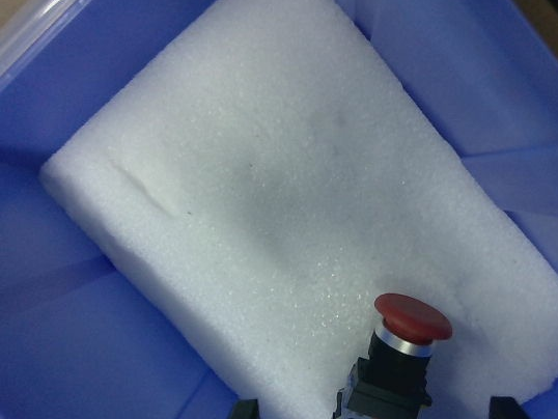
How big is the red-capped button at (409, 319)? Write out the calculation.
Real size ~ 3.7 cm
Opposite edges: (375, 302), (447, 338)
Size in pixels = sqrt((447 - 375)**2 + (338 - 302)**2) = 80 px
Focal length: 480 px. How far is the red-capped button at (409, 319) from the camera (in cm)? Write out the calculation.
Depth = focal length * real size / size in pixels = 480 * 3.7 / 80 = 22.2 cm
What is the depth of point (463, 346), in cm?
25.0
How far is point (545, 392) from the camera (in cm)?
25.2
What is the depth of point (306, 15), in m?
0.230
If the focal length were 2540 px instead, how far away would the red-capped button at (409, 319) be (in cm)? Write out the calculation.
Depth = focal length * real size / size in pixels = 2540 * 3.7 / 80 = 117.5 cm
